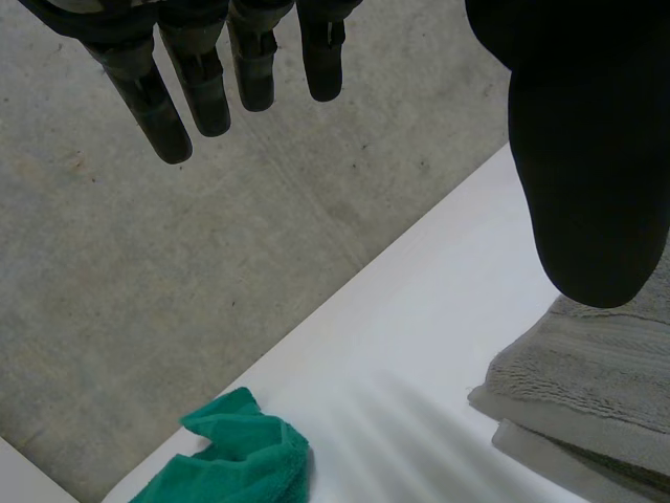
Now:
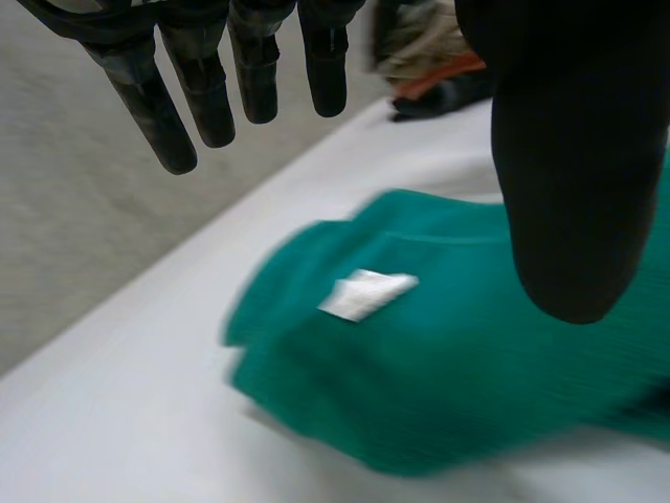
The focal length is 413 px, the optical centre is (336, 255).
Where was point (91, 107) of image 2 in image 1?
[308, 123]
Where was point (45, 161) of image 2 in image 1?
[274, 177]
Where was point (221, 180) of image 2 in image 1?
[422, 181]
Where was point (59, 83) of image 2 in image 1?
[283, 105]
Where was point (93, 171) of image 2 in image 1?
[311, 182]
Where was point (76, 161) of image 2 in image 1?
[298, 174]
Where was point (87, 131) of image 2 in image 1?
[305, 145]
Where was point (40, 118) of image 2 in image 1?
[270, 139]
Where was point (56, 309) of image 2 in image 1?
[284, 311]
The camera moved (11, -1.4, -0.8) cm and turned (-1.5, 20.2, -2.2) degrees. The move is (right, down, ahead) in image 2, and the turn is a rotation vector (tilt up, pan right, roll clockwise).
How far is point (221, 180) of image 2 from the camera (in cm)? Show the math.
In image 1: (422, 181)
Lens distortion: small
Corrected for the turn = (422, 181) rotated by (1.5, -20.2, 2.2) degrees = (278, 171)
Parallax in x = 278 - 221 = 57 px
Pixels from centre = 278 - 336 = -58 px
Depth = (focal length · move right - pixels from centre · move ahead) / parallax = (413 · 11 - (-58) · (-0.8)) / 57 = (4543 - 46.4) / 57 = 4496.6 / 57 = 78.9 cm
